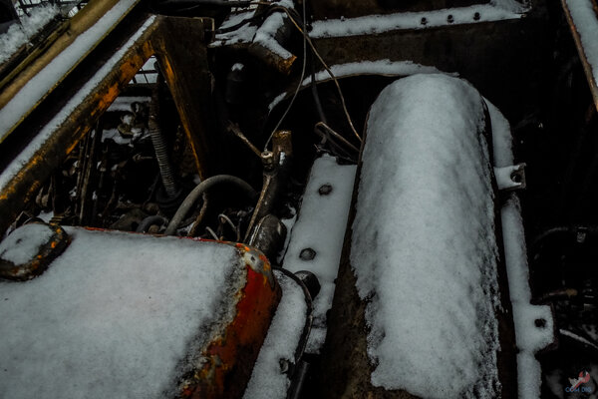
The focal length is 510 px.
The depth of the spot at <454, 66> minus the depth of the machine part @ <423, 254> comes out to 1.6 feet.
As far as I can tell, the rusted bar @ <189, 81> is 4.0 feet from the camera.
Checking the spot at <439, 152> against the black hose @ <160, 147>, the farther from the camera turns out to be the black hose @ <160, 147>.
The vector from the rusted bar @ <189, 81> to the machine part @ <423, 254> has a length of 2.5 feet.
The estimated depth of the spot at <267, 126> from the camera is 4.5 feet.
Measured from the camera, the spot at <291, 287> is 2.6 feet away.
